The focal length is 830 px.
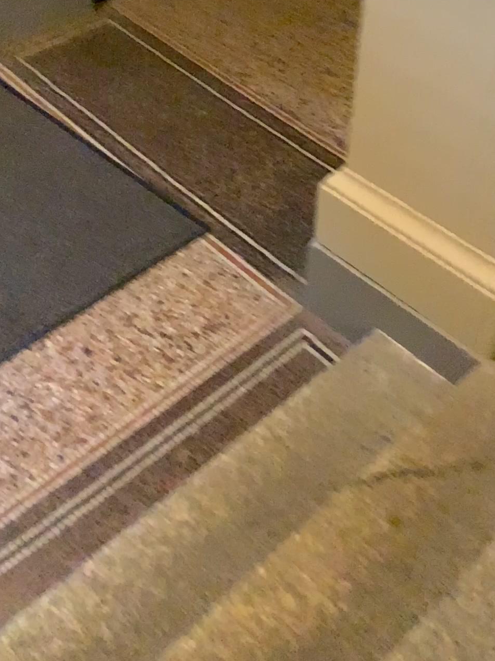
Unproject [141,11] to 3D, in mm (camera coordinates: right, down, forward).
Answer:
(-498, -1488, 3805)

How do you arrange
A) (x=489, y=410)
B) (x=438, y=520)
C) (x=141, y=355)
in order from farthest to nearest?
(x=141, y=355), (x=489, y=410), (x=438, y=520)

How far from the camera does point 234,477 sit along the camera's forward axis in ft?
6.72

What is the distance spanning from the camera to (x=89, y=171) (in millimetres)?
3035

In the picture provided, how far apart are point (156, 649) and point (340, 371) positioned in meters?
0.86

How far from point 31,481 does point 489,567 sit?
1.19 metres

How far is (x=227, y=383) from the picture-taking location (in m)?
2.41

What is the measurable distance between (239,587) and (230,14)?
2844 mm

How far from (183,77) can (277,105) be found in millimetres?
445

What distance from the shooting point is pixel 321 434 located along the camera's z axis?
2.13m

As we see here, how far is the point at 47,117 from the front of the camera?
327cm

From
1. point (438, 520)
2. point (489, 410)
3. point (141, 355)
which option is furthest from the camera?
point (141, 355)

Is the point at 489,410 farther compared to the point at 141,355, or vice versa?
the point at 141,355

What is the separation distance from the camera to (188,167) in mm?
3062

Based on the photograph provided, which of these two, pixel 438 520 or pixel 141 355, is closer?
pixel 438 520

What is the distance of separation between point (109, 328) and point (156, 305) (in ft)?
0.54

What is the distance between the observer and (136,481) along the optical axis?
219 cm

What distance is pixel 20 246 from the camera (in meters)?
2.78

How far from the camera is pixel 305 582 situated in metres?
1.73

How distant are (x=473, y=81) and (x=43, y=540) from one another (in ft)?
4.81

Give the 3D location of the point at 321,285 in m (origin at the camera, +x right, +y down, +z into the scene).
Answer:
(0.22, -0.13, 2.46)

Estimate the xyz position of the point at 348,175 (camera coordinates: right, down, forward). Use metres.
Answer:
(0.26, -0.40, 2.14)
